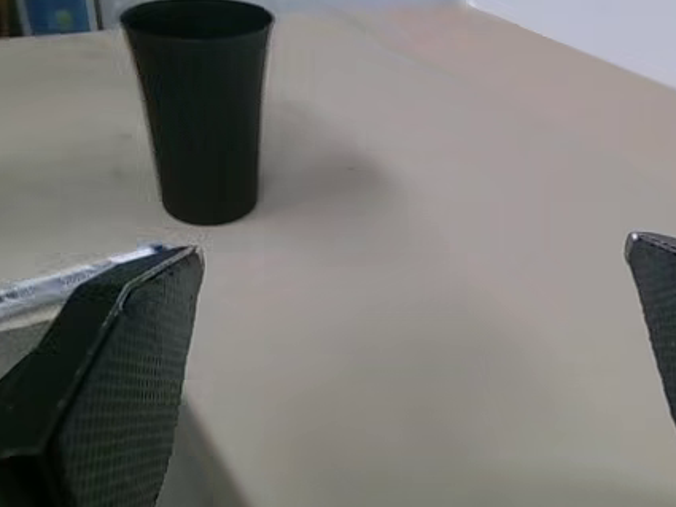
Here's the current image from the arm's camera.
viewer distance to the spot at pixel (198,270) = 10.4 cm
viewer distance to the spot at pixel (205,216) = 36.3 cm
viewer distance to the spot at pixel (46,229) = 35.3 cm
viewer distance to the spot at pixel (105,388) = 6.7 cm
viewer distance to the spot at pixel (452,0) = 85.0 cm
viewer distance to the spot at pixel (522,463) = 23.9 cm
